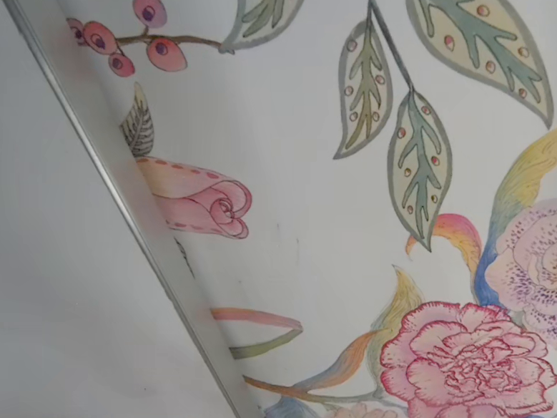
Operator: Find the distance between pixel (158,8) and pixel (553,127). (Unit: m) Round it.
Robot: approximately 0.19 m
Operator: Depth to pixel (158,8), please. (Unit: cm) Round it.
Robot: approximately 24 cm
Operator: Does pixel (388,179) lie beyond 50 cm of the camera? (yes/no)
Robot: no
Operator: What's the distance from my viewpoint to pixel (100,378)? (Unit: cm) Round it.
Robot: approximately 22 cm
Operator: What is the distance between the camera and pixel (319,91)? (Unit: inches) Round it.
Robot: approximately 9 in
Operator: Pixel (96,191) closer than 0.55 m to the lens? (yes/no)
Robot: yes
